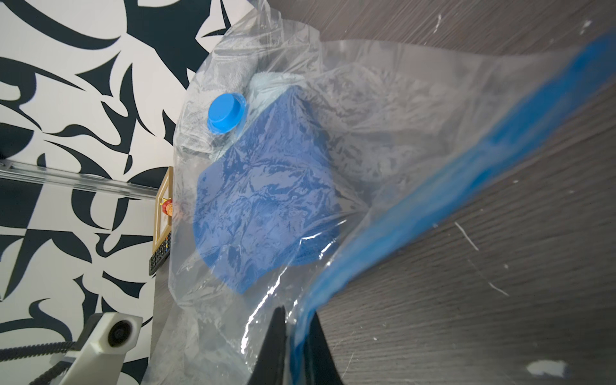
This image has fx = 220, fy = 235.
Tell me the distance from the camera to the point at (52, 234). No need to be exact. About 58 cm.
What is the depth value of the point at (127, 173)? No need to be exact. The depth is 69 cm.
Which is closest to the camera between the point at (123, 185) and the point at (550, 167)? The point at (550, 167), it seems.
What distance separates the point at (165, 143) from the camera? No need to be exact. About 63 cm.
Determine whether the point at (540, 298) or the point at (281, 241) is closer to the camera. The point at (540, 298), by the look of it.
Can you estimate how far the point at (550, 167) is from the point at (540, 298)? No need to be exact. I'd say 6 cm.
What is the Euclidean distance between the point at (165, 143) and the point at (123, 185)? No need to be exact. Estimated: 24 cm.
